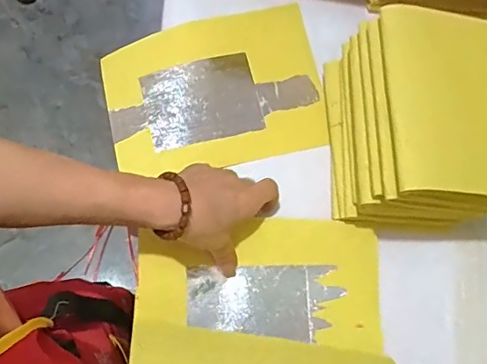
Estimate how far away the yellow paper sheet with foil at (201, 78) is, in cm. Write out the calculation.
Edges: (109, 112), (318, 74)
True size ≈ 21.8 cm
Size in the image = √((318 - 109)² + (112 - 74)²) = 212 px
Focal length ≈ 500 px
Depth = focal length × true size / size in the image = 500 × 21.8 / 212 = 51.4 cm
